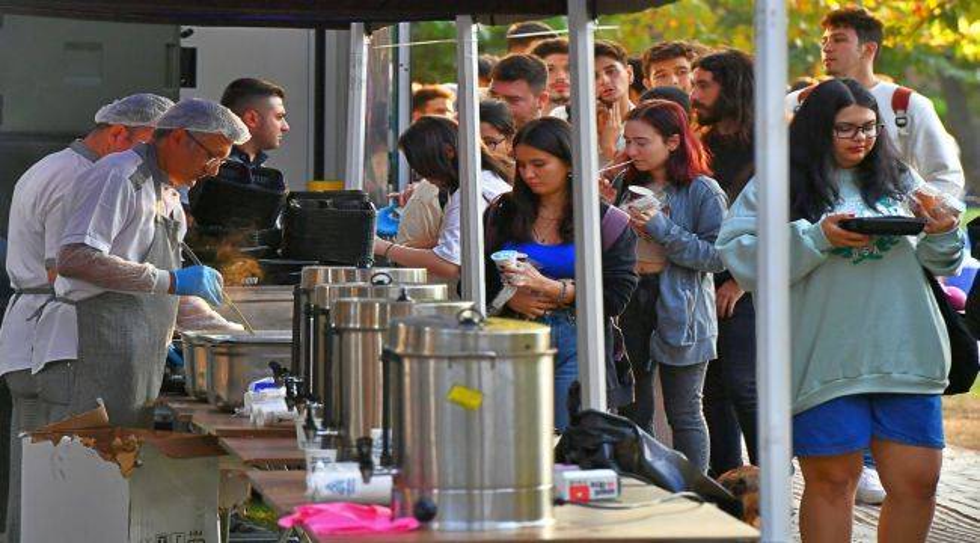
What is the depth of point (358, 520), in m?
8.397
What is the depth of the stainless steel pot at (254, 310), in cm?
1637.3
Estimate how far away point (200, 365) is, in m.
14.102
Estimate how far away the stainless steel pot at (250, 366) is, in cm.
1351.7
